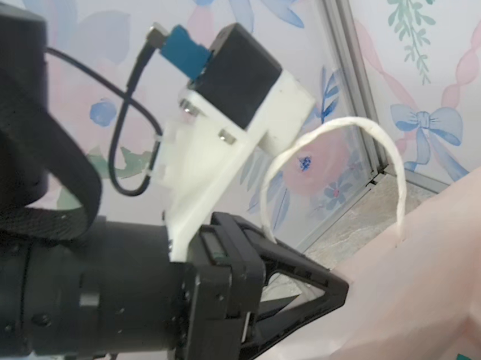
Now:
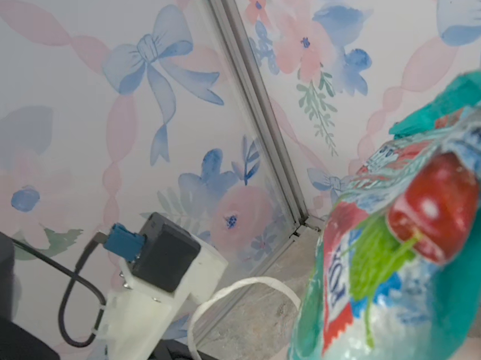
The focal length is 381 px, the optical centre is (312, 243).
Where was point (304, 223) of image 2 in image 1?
[382, 172]
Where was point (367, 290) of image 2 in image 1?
moved
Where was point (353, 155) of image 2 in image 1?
[450, 80]
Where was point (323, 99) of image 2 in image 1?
[419, 9]
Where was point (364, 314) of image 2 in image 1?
moved
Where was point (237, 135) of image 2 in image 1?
[316, 64]
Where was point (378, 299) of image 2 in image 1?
moved
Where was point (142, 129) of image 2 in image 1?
hidden
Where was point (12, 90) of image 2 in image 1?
out of view
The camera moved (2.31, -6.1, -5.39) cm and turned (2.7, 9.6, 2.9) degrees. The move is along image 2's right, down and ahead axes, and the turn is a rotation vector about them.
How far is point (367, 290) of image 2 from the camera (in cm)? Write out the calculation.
In image 1: it moved, so can't triangulate
Depth by eye ≈ 7.8 cm
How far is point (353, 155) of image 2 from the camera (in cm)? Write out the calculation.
In image 1: (450, 80)
Lens distortion: small, but non-square pixels can throw off triangulation
Depth by eye ≈ 61.6 cm
